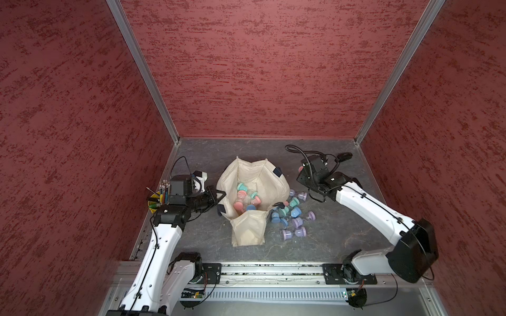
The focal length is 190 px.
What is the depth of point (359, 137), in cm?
123.1
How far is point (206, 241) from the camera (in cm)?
83.7
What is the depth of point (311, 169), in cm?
62.3
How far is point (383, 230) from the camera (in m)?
0.466
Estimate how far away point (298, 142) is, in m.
1.223
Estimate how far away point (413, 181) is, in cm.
83.2
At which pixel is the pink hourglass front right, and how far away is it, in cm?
(239, 206), 87.1 cm
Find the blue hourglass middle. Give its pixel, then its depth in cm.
(296, 212), 89.4 cm
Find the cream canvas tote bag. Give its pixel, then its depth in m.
(260, 176), 0.965 m
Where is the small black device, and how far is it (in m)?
(341, 157), 1.098 m
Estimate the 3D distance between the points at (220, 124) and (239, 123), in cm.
11.2
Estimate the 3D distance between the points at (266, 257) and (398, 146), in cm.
81.2
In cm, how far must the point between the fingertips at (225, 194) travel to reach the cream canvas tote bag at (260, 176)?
25.5
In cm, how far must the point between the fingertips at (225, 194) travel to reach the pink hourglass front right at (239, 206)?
14.2
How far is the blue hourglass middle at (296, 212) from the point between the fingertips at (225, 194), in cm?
35.3
